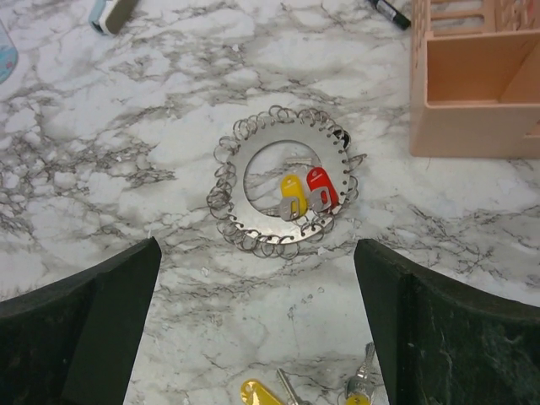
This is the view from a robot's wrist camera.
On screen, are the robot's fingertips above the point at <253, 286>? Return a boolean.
true
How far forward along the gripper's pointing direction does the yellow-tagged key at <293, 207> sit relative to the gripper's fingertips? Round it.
about 13 cm
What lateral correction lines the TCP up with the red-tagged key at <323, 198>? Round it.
right: 6 cm
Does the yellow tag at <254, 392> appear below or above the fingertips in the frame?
below
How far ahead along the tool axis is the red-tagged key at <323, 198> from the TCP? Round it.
about 13 cm
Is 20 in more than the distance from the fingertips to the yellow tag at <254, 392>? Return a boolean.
true
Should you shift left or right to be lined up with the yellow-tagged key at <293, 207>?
right
